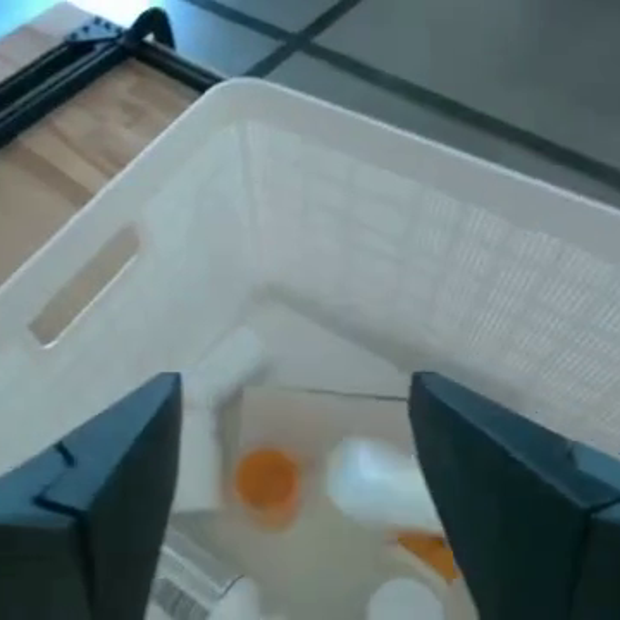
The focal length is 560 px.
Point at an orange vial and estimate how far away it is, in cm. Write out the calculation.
Location: (264, 477)
Edges: (267, 448), (267, 524)
Size in pixels = 524 - 448 = 76 px
Actual size ≈ 5.4 cm
Distance from the camera = focal length × actual size / size in pixels = 560 × 5.4 / 76 = 39.8 cm
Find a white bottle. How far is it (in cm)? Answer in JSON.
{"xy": [372, 474], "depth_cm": 36.4}
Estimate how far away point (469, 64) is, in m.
2.018
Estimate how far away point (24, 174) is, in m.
0.614
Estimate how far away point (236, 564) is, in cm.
38.7
